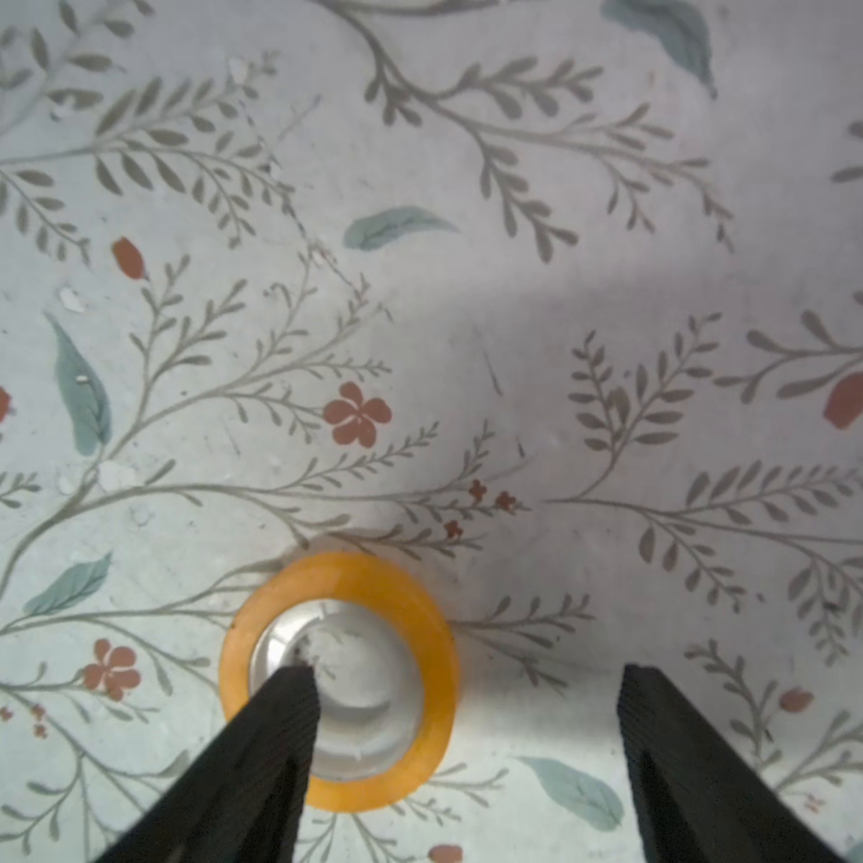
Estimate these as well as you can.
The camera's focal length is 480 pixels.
Prompt: How much does the wrist need to advance for the fingertips to be even with the yellow-orange tape? (Unit: metres)
Response: 0.020 meters

Prompt: I'm trying to aim at the yellow-orange tape — tell me the sideways and up/down shift.
(A) right by 0.028 meters, up by 0.010 meters (B) left by 0.028 meters, up by 0.010 meters
Response: (B) left by 0.028 meters, up by 0.010 meters

